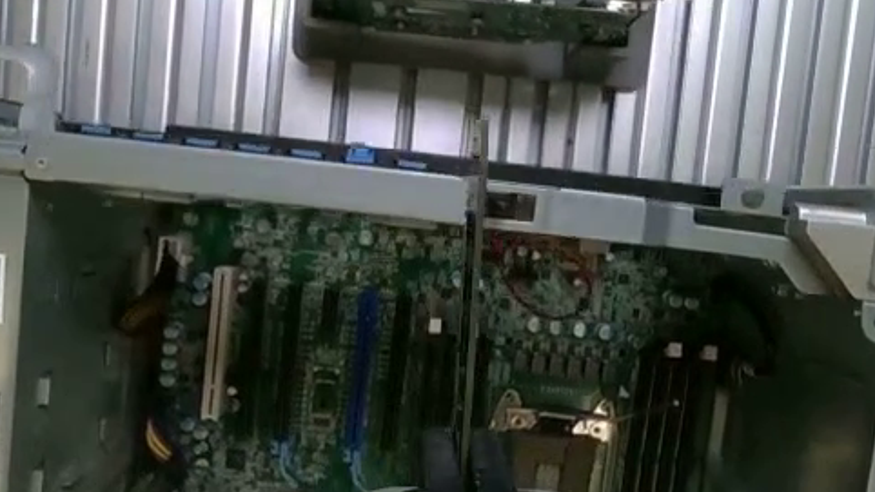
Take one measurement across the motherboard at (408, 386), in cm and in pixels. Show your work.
Real size ≈ 27.3 cm
Opposite edges: (155, 369), (628, 402)
Size in the image = √((628 − 155)² + (402 − 369)²) = 474 px
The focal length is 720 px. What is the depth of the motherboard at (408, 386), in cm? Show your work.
Distance = focal length × real size ÷ size in the image = 720 × 27.3 ÷ 474 = 41.5 cm
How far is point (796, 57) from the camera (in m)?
0.428
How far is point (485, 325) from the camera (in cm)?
41.0
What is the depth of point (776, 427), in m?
0.354
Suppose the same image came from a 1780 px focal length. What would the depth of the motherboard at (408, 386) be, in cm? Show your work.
Distance = focal length × real size ÷ size in the image = 1780 × 27.3 ÷ 474 = 102.5 cm
